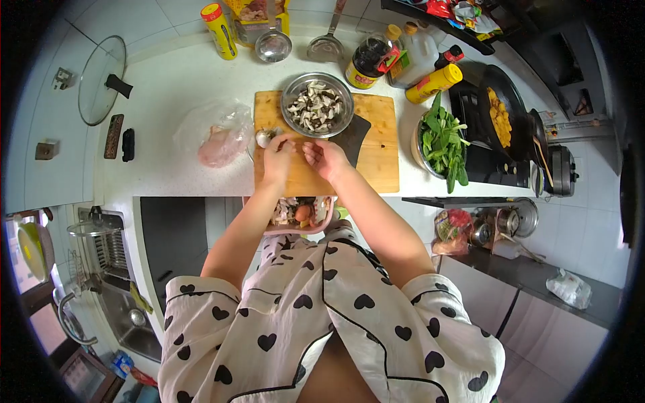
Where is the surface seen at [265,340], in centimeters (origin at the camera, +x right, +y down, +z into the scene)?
(-5.5, 15.1, 17.1)

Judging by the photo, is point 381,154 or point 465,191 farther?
point 465,191

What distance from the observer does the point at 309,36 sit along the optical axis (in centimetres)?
50.7

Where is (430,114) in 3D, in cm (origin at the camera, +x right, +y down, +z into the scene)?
(31.2, -22.5, 47.7)

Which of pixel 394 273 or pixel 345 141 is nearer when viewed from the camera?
pixel 394 273

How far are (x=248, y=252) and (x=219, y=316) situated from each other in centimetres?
14.6

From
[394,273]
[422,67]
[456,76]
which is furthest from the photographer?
[422,67]

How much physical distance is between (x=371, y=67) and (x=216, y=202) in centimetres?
118.9

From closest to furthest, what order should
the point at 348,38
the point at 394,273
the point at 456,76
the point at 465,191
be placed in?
1. the point at 394,273
2. the point at 456,76
3. the point at 348,38
4. the point at 465,191

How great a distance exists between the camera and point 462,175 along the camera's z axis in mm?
500

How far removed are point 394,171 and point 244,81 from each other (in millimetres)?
519

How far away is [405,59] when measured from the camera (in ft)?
1.43

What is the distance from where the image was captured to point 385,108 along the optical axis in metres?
0.56

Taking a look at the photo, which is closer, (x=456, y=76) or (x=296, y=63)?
(x=456, y=76)

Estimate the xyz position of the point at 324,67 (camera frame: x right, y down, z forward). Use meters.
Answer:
(0.019, -0.393, 0.541)

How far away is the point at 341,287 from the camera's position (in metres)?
0.24

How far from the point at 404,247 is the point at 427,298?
0.334ft

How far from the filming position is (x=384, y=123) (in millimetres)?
557

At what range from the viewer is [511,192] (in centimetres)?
86.5

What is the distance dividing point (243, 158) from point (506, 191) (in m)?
1.35

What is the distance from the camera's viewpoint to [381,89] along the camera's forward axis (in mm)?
570

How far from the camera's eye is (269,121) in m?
0.52

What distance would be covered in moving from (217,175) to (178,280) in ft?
1.11
